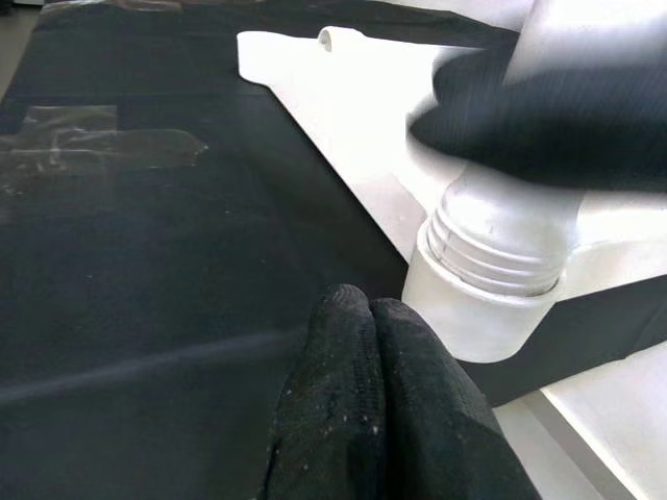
Input: Report the depth difference of point (42, 340) with respect to point (461, 405).
Output: Approximately 11.2 cm.
Input: In terms of depth, which comes first from the camera: point (454, 378) or point (201, 349)?
Output: Point (454, 378).
Input: What is the Euclidean distance between point (461, 405) and point (201, 349)?
Output: Approximately 14.4 cm.
Input: Camera-wise, point (123, 54) or point (143, 460), which is closer?
Output: Point (143, 460).
Input: what is distance of point (364, 263) to the camera
Output: Approximately 24.0 cm.
